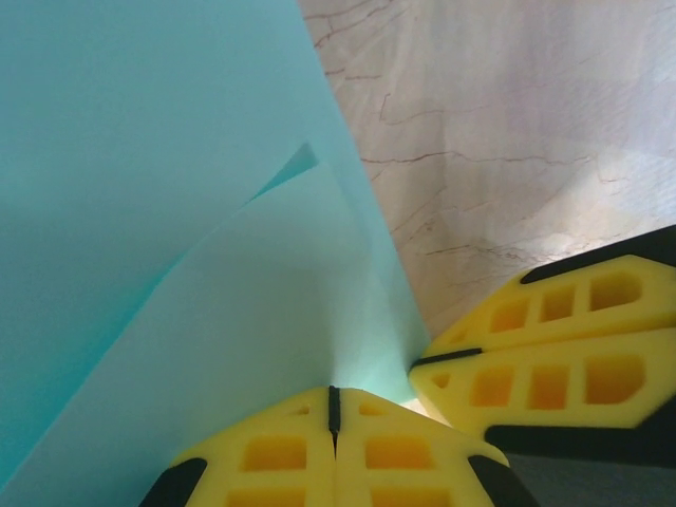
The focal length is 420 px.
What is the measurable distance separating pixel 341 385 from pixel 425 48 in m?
0.072

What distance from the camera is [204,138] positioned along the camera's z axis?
0.190 ft

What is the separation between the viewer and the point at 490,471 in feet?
0.193

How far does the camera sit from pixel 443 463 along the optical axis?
0.201 ft

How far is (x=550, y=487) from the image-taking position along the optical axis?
0.073 metres

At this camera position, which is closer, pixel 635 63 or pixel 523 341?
pixel 523 341

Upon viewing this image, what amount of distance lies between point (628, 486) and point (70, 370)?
0.273ft

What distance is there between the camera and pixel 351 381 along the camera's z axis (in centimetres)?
9.7

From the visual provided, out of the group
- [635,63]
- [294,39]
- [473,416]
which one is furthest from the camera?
[635,63]

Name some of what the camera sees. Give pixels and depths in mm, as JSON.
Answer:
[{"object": "upturned paper", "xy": [160, 211], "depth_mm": 58}]

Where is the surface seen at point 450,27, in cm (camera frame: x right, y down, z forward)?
(2.3, -4.4, 7.9)

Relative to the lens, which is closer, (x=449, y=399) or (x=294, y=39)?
(x=294, y=39)

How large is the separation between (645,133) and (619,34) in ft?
0.190

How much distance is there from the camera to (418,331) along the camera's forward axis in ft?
0.355

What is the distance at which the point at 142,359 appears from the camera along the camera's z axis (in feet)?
0.199

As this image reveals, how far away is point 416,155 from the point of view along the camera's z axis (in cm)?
8.6

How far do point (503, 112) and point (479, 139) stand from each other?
10 millimetres

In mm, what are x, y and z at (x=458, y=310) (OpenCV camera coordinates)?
(36, 16, 119)
